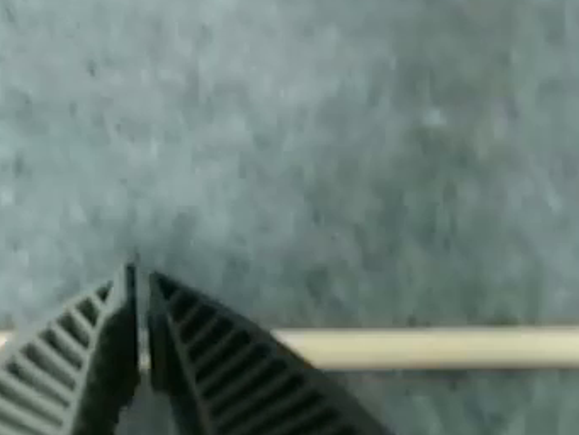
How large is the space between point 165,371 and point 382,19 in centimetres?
7.7

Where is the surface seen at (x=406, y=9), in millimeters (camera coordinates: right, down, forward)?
(22, -39, 146)

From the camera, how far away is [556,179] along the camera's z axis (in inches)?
5.58

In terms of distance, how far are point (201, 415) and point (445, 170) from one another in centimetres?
7.0

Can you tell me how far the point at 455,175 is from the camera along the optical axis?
0.461 ft

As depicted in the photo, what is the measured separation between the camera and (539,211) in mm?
140

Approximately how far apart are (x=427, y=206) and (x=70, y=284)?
0.211 feet

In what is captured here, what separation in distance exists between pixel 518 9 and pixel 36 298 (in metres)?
0.10

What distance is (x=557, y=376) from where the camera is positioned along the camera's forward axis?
0.14 metres

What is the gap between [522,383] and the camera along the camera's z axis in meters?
0.13

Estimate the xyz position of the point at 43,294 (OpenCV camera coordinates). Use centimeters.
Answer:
(-4.2, 1.3, 13.0)

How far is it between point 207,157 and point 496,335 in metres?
0.06

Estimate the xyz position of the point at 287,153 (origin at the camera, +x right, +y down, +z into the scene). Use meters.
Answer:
(0.000, -0.012, 0.139)

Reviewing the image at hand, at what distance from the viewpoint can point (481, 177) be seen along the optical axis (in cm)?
14.1

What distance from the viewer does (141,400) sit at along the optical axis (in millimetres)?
128

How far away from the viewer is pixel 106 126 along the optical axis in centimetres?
13.7

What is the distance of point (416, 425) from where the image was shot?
5.17 inches

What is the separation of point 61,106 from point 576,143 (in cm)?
9.4
